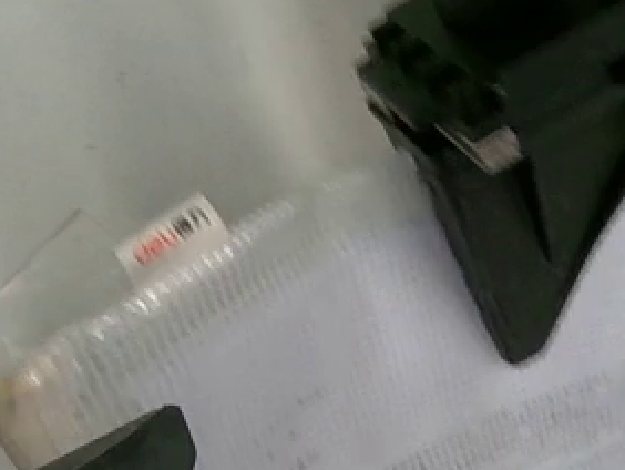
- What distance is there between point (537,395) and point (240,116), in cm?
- It comes to 19cm.
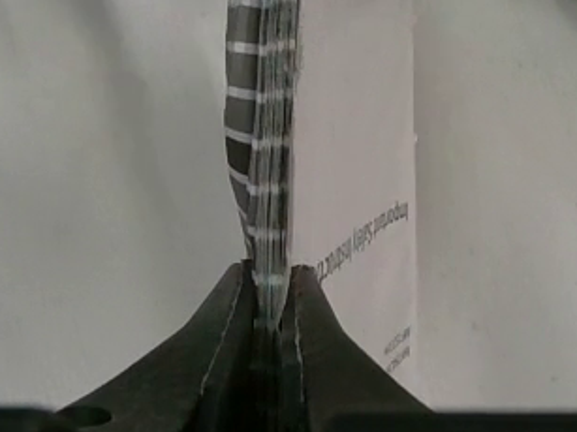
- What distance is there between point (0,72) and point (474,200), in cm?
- It comes to 27cm.
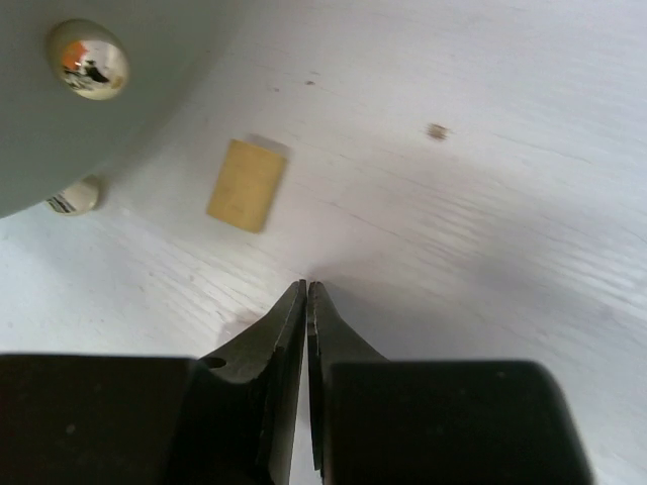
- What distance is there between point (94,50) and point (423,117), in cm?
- It comes to 11cm.
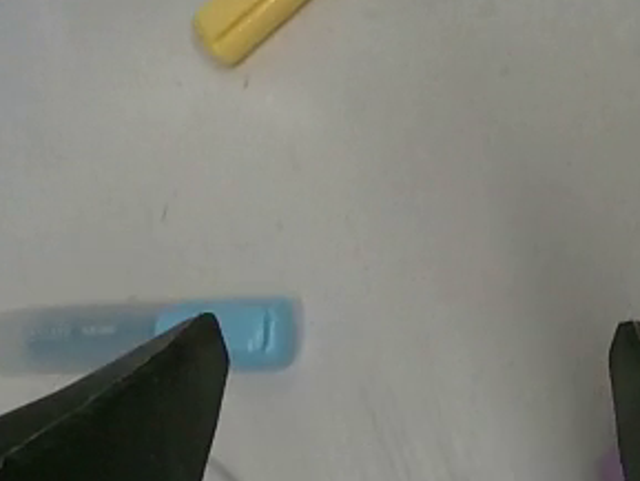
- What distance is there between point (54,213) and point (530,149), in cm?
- It comes to 19cm.
